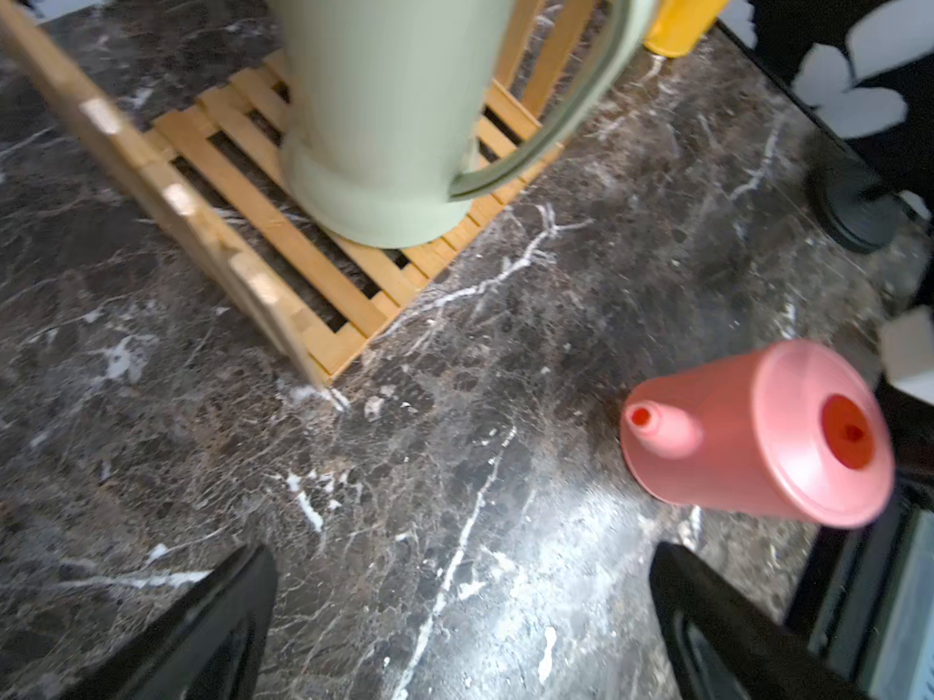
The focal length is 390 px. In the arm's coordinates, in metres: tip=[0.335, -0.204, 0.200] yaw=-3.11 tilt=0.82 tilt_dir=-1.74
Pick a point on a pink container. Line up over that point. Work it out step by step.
Pink container: at (756, 433)
Spot straight below the gripper: (404, 511)
Error right in the image ≈ 0.171 m
Error up in the image ≈ 0.040 m
Image right, in the arm's axes = (cos(yaw), sin(yaw)) = (cos(-3.11), sin(-3.11)) = (-1.000, -0.032)
Image up, in the arm's axes = (-sin(yaw), cos(yaw)) = (0.032, -1.000)
Move = error right × image right + error up × image up = 0.171 × (-1.000, -0.032) + 0.040 × (0.032, -1.000) = (-0.170, -0.045) m
Goal = tip + move = (0.335, -0.204) + (-0.170, -0.045) = (0.165, -0.249) m
Distance to move = √((-0.170)² + (-0.045)²) = 0.176 m
Lined up to begin with (within 0.02 m)? 0.176 ≥ 0.02, so no
